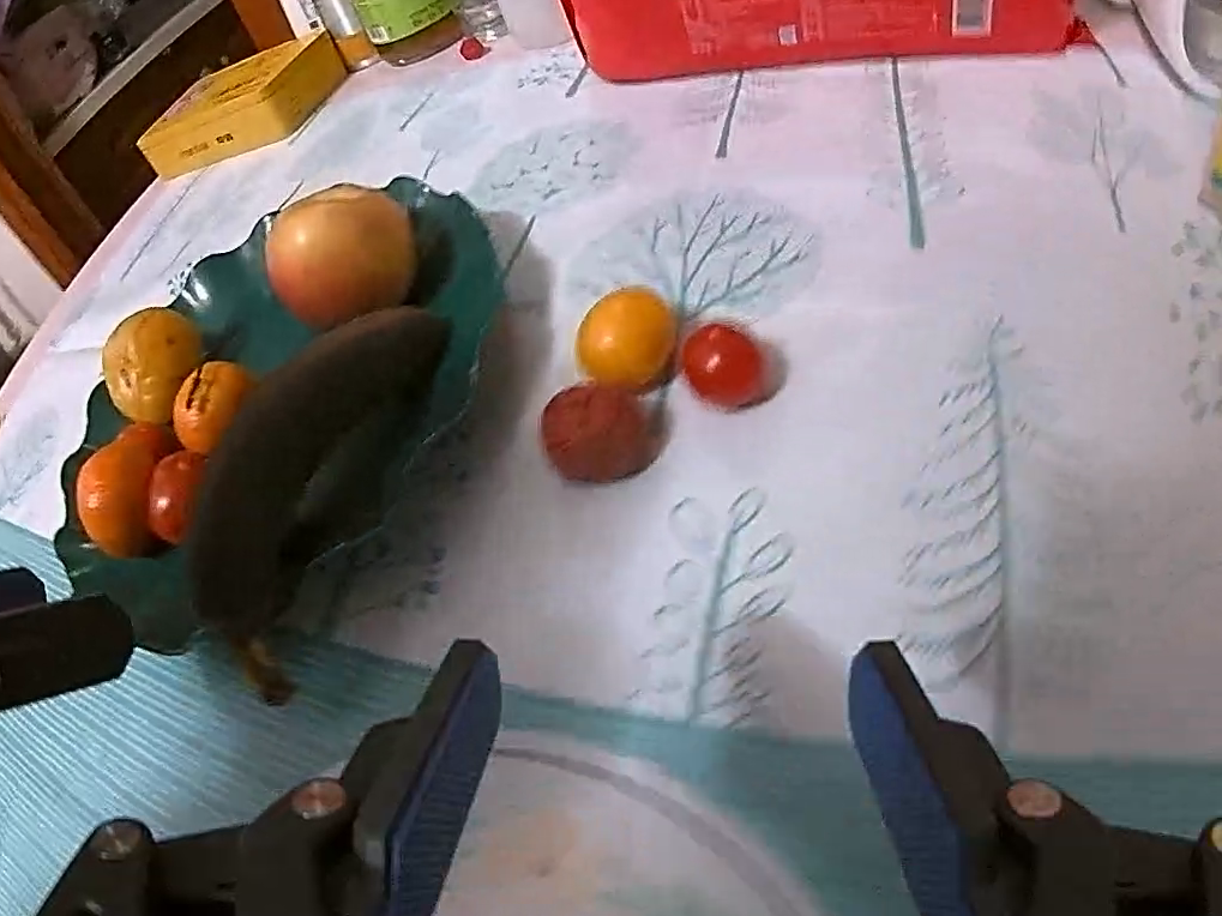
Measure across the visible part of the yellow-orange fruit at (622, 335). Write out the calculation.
Real size ≈ 3.3 cm
Endpoints: (578, 327), (677, 347)
Size in the image = √((677 − 578)² + (347 − 327)²) = 101 px
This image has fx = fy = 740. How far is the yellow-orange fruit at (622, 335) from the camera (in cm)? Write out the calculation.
Depth = focal length × real size / size in the image = 740 × 3.3 / 101 = 24.2 cm
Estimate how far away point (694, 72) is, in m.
0.365
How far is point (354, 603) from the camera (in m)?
0.228
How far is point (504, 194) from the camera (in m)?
0.339
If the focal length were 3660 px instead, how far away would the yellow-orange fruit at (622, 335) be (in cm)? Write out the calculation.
Depth = focal length × real size / size in the image = 3660 × 3.3 / 101 = 119.6 cm
